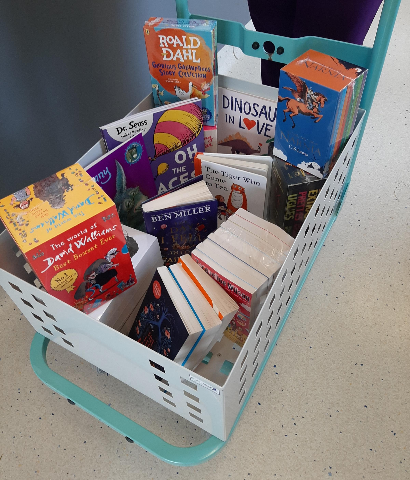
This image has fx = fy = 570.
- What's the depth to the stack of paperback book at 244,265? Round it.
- 36 inches
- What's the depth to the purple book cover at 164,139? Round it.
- 44 inches
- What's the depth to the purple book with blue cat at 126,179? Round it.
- 42 inches
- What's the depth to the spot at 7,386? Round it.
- 43 inches
